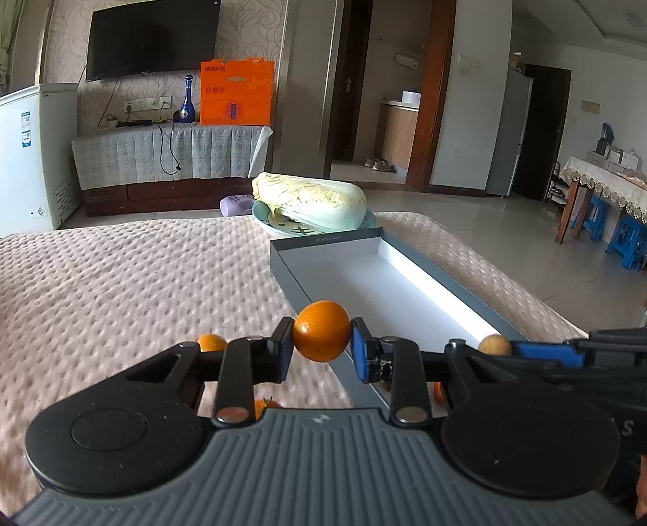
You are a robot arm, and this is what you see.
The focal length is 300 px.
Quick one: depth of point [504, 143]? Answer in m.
2.676
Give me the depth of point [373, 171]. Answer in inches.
121.6
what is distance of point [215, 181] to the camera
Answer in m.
1.643
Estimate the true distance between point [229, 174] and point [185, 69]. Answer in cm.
82.4
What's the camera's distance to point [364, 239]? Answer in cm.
43.5
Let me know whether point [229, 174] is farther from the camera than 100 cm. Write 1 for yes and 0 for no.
1
